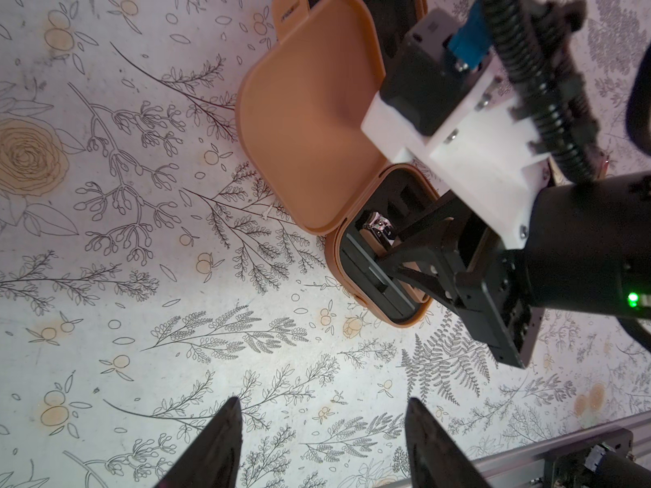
estimated depth of the point at (526,224): 126 mm
the point at (177,434) depth (from camera): 178 mm
more distant: the point at (643,78) or the point at (605,396): the point at (605,396)
